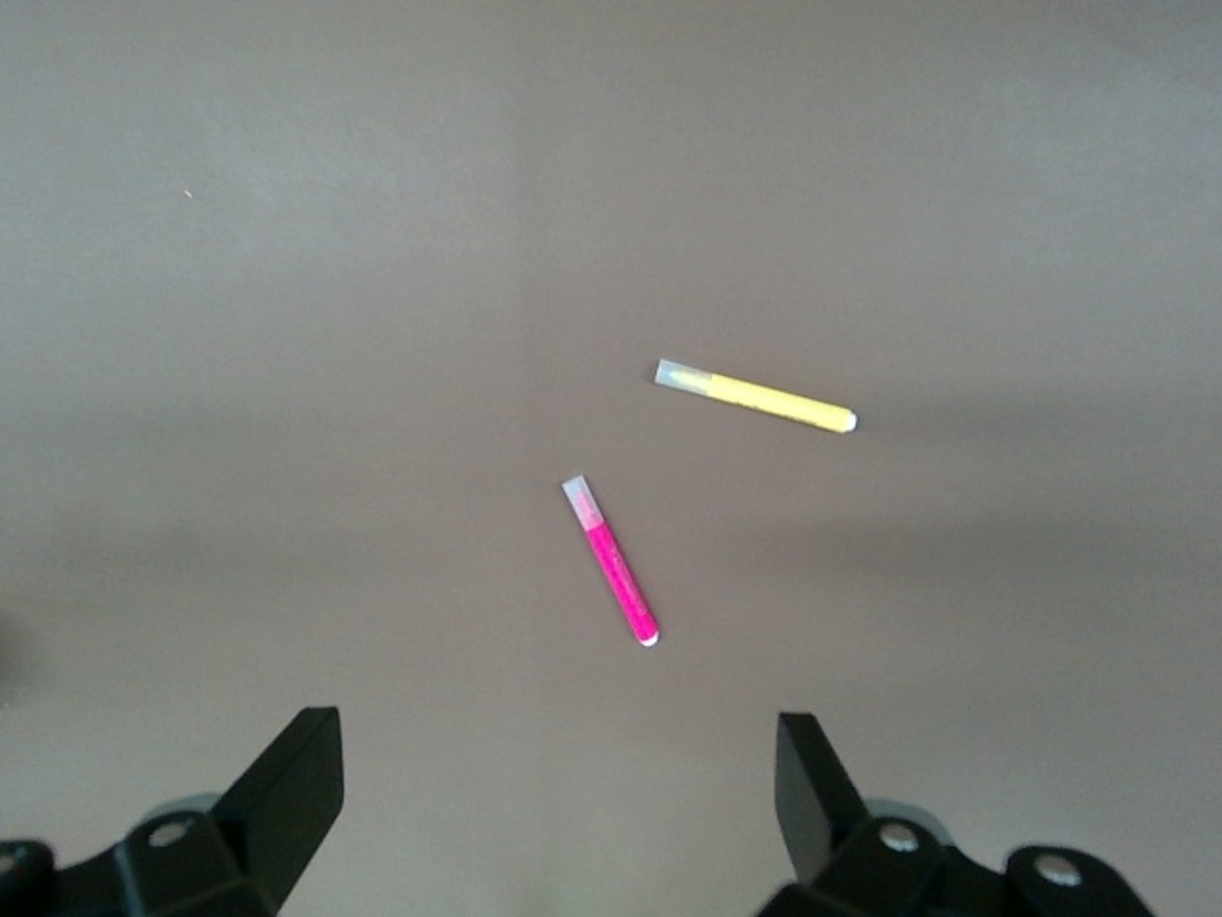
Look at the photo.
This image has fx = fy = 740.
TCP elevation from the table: 34.0 cm
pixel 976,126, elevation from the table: 0.0 cm
